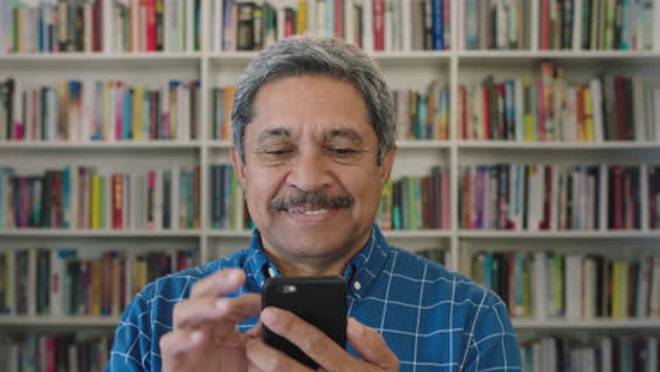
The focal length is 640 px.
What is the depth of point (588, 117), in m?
2.764
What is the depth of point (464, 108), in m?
2.779
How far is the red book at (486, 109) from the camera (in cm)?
278.1
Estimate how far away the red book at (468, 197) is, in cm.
277.7
